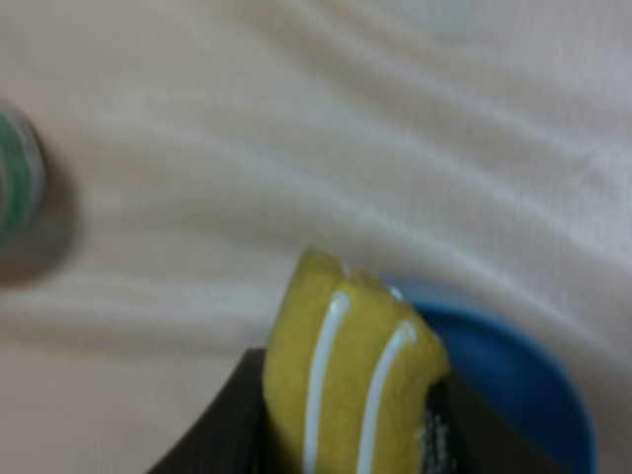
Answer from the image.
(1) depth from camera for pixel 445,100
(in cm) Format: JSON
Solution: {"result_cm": 21}
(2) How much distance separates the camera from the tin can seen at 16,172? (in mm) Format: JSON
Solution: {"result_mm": 201}
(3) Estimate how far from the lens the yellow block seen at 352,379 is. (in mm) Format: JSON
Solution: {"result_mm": 93}
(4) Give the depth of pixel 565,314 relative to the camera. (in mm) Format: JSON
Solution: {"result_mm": 227}
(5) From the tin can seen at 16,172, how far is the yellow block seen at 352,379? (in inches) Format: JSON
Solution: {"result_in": 6}
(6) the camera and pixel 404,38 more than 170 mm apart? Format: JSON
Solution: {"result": true}
